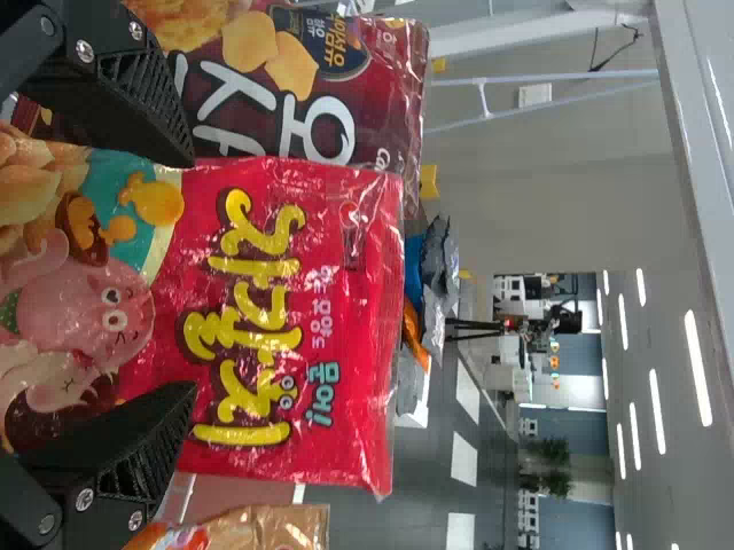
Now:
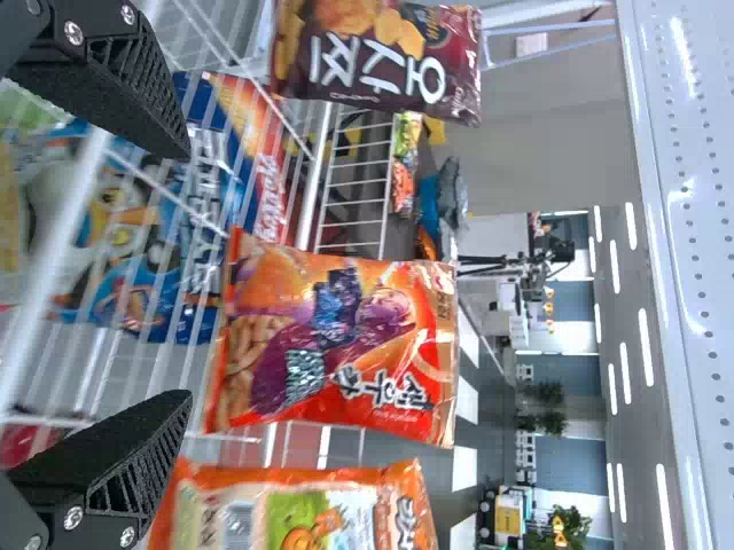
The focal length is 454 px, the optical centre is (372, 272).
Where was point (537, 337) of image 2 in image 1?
[541, 391]
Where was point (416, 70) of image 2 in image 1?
[300, 118]
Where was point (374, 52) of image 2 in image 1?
[218, 83]
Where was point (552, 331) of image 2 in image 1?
[557, 386]
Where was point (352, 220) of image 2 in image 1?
hidden
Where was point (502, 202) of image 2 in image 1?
[501, 259]
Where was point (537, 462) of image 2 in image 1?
[540, 526]
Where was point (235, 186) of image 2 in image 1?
out of view
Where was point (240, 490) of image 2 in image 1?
out of view
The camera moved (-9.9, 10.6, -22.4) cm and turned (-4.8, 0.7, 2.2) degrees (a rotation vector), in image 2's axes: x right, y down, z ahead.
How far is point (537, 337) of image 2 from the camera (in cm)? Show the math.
In image 1: (541, 391)
Lens distortion: small
With the camera's turn undone = (541, 391) rotated by (4.8, -0.7, -2.2) degrees = (535, 344)
Parallax in y = 344 - 337 = 7 px, too small to triangulate
Depth ~ 769.2 cm
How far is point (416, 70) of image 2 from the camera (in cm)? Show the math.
In image 1: (300, 118)
Lens distortion: small
With the camera's turn undone = (300, 118) rotated by (4.8, -0.7, -2.2) degrees = (285, 77)
Parallax in x = 285 - 416 = -131 px
Pixels from centre = 285 - 372 = -87 px
Depth = (focal length * move right - pixels from centre * move ahead) / parallax = (454 * (-9.9) - (-87) * (-22.4)) / (-131) = (-4494.6 - 1948.8) / (-131) = -6443.4 / (-131) = 49.2 cm
